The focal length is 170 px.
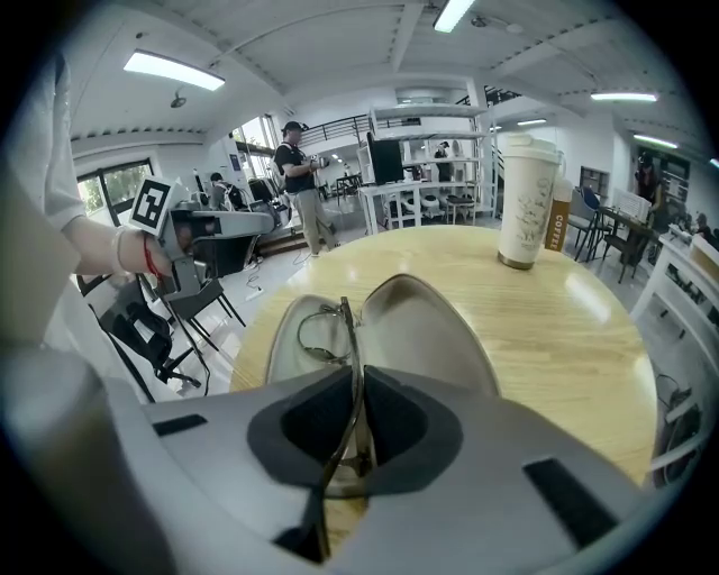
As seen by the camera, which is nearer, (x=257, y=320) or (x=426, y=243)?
(x=257, y=320)

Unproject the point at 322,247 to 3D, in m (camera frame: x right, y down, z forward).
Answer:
(-0.561, -0.582, 2.608)

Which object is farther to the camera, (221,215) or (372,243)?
(372,243)

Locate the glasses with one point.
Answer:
[344, 336]

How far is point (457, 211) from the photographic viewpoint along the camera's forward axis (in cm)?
243.9

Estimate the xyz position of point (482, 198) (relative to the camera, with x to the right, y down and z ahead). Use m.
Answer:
(2.387, -1.663, 2.628)

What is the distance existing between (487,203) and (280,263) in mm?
3943

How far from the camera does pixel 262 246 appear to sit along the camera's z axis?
3.101 metres

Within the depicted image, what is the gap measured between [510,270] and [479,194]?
3749mm

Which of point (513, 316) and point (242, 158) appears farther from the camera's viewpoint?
point (242, 158)

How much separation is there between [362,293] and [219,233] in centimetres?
21.2

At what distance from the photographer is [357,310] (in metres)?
0.215

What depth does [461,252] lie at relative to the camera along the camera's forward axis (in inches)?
11.43

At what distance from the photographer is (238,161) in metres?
3.235

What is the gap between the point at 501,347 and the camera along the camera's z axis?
0.131 m

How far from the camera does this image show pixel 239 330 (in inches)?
54.64

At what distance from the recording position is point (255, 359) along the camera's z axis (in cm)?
17.9

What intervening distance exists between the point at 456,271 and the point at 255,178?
5984 millimetres
